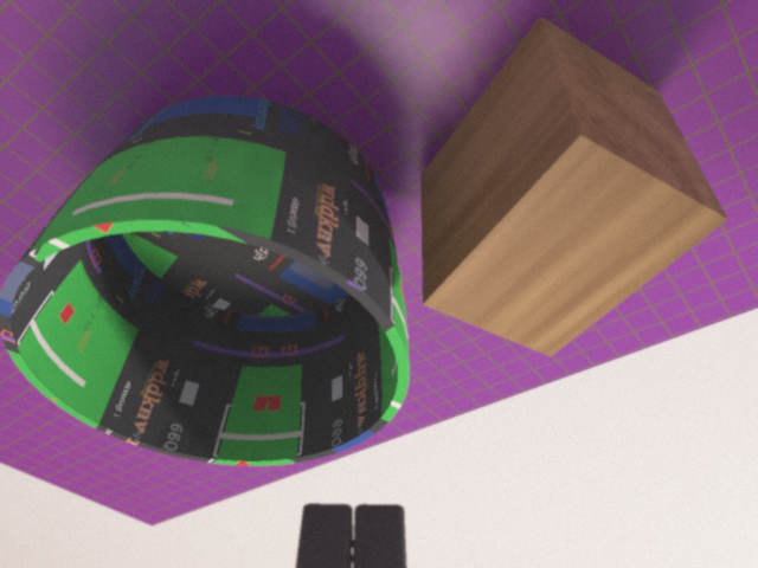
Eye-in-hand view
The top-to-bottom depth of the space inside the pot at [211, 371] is 6.0 centimetres.
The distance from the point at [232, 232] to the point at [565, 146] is 7.3 centimetres.
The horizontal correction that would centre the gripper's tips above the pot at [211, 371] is 5.4 centimetres.
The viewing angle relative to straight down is 46°.
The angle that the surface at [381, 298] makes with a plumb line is 2°.
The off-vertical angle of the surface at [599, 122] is 0°.
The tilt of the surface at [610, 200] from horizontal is 0°.
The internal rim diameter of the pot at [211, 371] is 10.5 centimetres.
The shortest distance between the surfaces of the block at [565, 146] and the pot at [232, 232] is 0.7 centimetres.
